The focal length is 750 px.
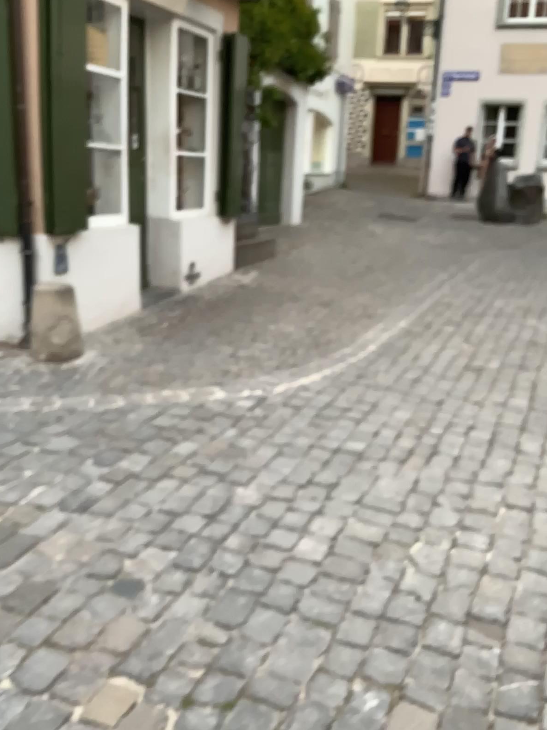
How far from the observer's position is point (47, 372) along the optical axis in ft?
14.9

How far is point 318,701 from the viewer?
2044mm

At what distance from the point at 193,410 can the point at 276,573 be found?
1589mm

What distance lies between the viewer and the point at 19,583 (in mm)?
2497

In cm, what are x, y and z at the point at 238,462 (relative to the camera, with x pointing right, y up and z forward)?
(-16, -45, 347)

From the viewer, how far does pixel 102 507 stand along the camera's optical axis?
9.88 feet

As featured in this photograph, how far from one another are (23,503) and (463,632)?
69.5 inches

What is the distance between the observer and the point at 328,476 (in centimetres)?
338

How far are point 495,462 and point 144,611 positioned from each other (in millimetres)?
1963

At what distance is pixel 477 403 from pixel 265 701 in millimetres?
2811

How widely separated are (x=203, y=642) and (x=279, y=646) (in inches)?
9.1

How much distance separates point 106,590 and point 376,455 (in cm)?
160

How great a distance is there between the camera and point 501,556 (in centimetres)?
279

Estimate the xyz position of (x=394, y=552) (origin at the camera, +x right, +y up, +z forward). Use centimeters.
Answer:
(45, -70, 278)

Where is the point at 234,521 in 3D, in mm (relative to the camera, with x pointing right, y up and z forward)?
(-153, -620, 2951)

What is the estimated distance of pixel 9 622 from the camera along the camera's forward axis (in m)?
2.31

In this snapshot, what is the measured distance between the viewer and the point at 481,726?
1993mm

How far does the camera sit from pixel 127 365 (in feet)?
15.5
